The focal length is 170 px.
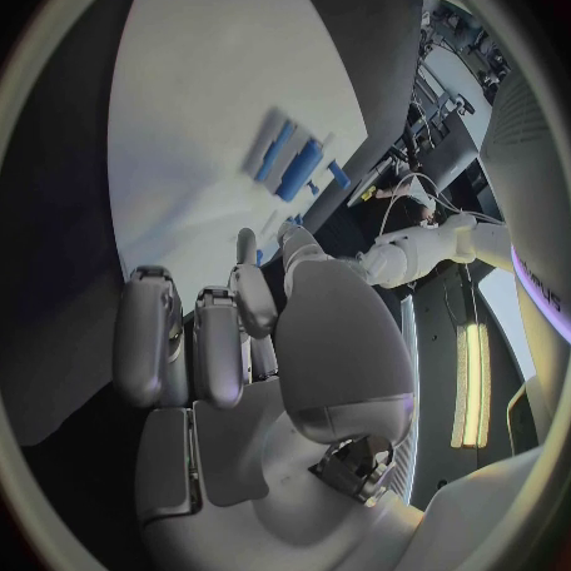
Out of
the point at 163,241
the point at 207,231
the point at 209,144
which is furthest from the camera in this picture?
the point at 207,231

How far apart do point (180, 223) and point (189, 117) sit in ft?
0.259

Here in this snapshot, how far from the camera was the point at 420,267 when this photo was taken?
1.115ft

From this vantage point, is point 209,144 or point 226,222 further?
point 226,222

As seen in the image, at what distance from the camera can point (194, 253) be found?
18.0 centimetres

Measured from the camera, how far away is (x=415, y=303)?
2645 mm

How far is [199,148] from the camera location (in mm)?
87

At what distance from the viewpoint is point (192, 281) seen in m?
0.225

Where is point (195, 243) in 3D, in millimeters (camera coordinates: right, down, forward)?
(-98, -37, 167)

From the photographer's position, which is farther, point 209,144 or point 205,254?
point 205,254

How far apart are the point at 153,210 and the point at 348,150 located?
0.326m

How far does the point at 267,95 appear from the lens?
0.088 m

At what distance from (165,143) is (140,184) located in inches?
1.01

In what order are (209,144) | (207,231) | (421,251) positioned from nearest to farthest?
(209,144), (207,231), (421,251)

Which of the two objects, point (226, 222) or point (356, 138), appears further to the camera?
point (356, 138)

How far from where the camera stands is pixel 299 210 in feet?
1.101

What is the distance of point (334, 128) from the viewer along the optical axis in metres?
0.178

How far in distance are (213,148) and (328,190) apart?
0.372 meters

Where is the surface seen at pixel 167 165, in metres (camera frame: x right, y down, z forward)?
(-0.073, -0.059, 0.078)

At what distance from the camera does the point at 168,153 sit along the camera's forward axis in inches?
2.85

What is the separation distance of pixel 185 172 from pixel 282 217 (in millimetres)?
216

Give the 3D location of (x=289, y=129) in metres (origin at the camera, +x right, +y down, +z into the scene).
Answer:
(0.004, -0.099, 0.111)

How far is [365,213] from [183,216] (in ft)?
9.180
